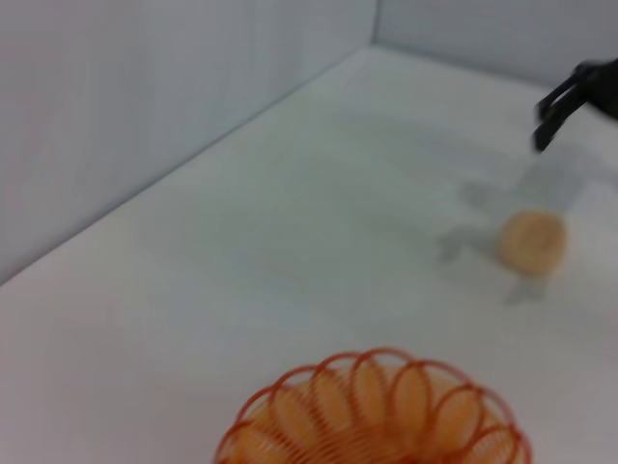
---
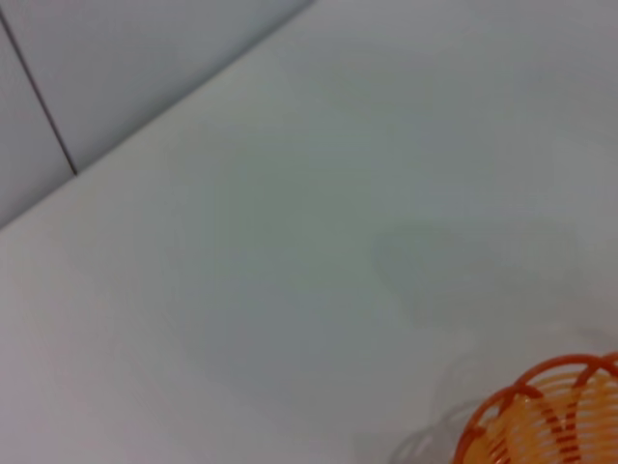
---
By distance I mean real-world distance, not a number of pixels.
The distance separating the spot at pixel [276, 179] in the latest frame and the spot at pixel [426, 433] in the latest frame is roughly 6.5 in.
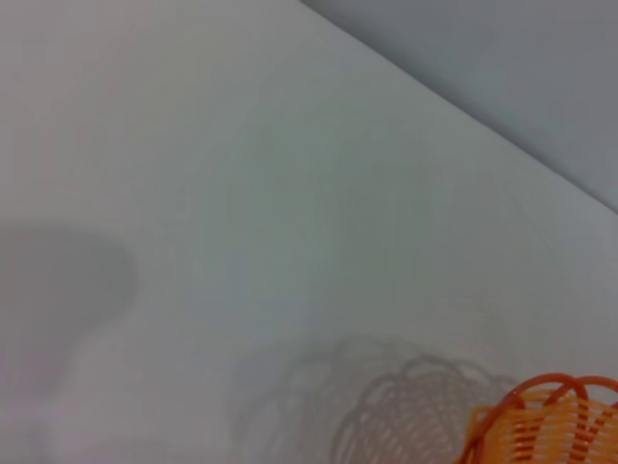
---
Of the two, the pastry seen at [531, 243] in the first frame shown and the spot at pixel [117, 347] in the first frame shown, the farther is the pastry seen at [531, 243] in the first frame shown.
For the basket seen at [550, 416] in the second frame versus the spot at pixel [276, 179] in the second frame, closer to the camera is the basket seen at [550, 416] in the second frame.
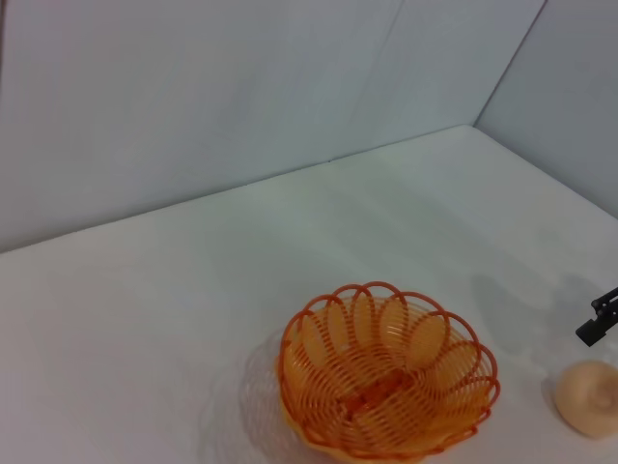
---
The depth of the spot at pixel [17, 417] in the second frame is 10.1 in.
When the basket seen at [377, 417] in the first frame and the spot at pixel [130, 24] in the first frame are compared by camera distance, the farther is the spot at pixel [130, 24] in the first frame.
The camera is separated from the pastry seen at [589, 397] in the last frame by 18.7 in.
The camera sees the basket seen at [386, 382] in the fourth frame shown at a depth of 17.7 in.
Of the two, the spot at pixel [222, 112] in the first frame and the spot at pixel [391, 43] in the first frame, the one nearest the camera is the spot at pixel [222, 112] in the first frame.
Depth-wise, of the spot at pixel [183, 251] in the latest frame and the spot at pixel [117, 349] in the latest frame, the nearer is the spot at pixel [117, 349] in the latest frame.
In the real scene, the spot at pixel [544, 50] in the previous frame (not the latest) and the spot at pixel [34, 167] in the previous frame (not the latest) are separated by 10.6 in, point to point.
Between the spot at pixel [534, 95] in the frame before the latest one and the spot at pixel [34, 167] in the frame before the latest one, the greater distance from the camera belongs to the spot at pixel [534, 95] in the frame before the latest one.
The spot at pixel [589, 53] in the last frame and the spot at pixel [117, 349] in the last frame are 29.0 in apart.
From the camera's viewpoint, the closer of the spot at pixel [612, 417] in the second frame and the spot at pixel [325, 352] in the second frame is the spot at pixel [612, 417] in the second frame.
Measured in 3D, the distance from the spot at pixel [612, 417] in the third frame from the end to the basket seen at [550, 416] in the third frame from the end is 0.9 in.
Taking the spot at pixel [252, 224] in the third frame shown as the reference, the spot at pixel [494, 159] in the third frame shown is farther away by 5.5 in.
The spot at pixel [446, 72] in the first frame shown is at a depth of 37.0 in.
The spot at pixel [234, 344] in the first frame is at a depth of 17.7 in.
